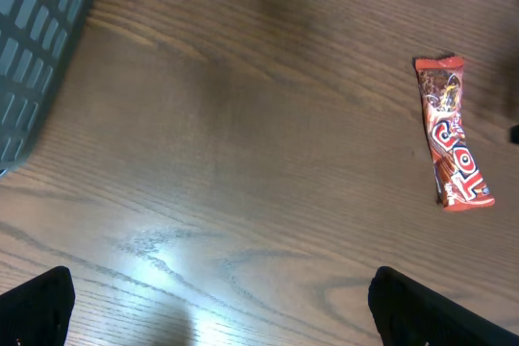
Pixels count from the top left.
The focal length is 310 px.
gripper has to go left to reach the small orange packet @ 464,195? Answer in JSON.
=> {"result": false}
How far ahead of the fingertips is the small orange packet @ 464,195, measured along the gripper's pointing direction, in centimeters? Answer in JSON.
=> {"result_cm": 24.1}
